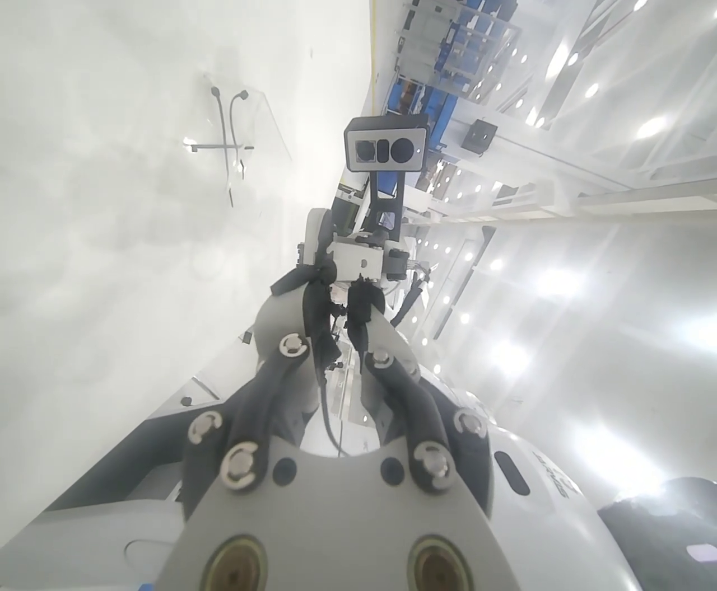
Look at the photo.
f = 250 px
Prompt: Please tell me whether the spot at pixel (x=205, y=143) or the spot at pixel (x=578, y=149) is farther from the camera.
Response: spot at pixel (x=578, y=149)

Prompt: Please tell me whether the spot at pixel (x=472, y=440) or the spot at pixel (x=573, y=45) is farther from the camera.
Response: spot at pixel (x=573, y=45)

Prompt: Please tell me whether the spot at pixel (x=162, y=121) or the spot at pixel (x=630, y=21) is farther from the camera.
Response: spot at pixel (x=630, y=21)

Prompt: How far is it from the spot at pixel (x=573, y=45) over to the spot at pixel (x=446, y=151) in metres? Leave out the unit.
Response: 2.40

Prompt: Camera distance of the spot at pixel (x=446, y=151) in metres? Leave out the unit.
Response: 4.88

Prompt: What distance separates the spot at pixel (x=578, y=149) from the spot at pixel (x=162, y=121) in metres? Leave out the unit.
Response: 6.24

